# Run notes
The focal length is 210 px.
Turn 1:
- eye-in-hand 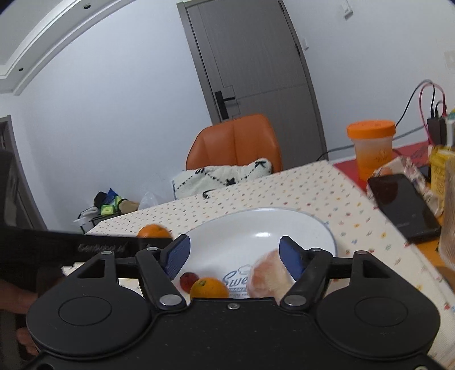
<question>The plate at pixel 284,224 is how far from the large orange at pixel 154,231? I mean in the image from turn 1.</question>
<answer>15.8 cm.</answer>
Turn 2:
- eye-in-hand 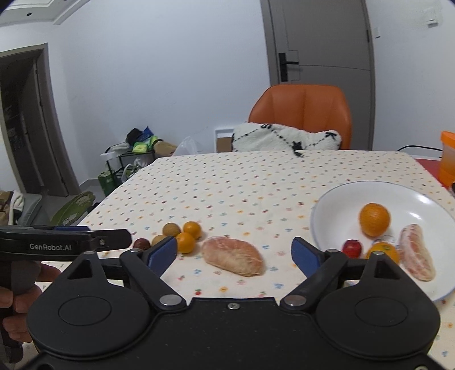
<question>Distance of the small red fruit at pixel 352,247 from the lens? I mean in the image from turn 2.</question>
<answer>18.6 cm.</answer>
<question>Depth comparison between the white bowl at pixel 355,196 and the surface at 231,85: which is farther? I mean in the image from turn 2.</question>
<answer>The surface at 231,85.</answer>
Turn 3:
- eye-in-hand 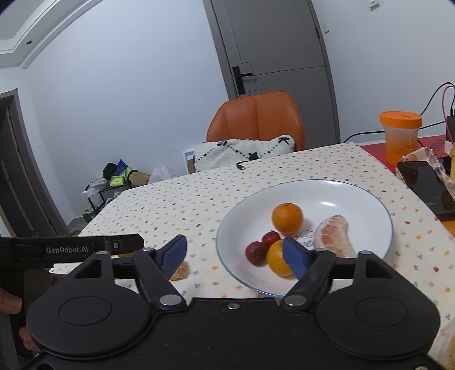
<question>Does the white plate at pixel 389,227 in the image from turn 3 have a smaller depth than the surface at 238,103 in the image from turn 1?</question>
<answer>Yes.</answer>
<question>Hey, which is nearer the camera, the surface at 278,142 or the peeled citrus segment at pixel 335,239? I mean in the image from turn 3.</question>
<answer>The peeled citrus segment at pixel 335,239.</answer>
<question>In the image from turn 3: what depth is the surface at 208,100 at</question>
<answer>164.4 cm.</answer>
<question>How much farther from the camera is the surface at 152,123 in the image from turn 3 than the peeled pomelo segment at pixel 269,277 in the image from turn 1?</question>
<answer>153.7 cm.</answer>
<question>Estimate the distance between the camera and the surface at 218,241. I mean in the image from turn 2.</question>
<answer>23.2 cm.</answer>
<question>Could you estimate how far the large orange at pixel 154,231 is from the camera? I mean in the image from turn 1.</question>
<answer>20.6 cm.</answer>
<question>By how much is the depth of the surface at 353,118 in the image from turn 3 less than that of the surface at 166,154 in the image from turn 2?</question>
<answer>43.2 cm.</answer>
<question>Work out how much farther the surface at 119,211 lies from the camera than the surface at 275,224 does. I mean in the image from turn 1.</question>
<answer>146.0 cm.</answer>
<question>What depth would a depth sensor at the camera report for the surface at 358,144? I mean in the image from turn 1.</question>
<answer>34.2 cm.</answer>
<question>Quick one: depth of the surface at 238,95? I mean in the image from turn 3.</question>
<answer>160.4 cm.</answer>
